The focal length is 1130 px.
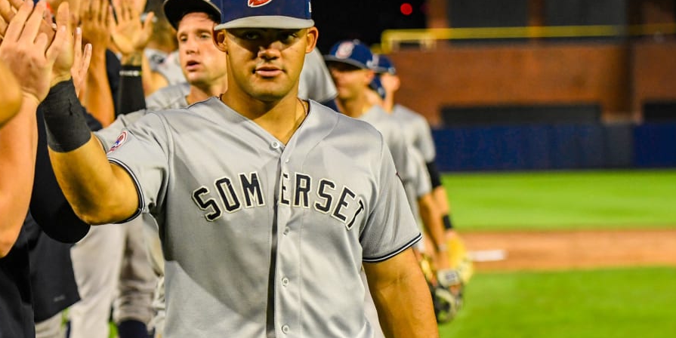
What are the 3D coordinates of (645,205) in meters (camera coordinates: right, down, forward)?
(5.76, 0.68, 21.71)

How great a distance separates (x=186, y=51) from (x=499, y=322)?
6091 mm

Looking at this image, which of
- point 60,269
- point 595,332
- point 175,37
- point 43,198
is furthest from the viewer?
point 595,332

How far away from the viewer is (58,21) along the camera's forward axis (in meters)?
2.78

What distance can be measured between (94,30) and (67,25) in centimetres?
59

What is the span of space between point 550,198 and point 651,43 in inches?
496

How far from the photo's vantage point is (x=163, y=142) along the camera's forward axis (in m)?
3.24

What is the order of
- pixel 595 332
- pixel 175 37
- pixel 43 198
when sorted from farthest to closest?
pixel 595 332 > pixel 175 37 > pixel 43 198

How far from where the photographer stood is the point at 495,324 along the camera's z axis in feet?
33.3

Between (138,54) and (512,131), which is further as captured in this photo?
(512,131)

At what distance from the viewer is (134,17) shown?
13.9 feet

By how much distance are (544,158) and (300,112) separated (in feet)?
93.4

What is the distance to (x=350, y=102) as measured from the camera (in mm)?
6820

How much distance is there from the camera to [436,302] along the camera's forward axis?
21.2 feet

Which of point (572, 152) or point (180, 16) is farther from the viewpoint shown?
point (572, 152)

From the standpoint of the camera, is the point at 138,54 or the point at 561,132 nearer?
the point at 138,54

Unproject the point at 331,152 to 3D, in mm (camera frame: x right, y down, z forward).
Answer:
(-18, -48, 3318)

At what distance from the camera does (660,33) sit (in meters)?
35.2

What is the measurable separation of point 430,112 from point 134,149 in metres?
31.1

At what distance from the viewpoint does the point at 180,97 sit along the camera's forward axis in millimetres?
5475

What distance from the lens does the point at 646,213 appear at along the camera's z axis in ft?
66.9

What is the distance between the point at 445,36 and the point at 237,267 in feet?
106

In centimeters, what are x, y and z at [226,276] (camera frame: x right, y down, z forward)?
(-31, 30, 317)
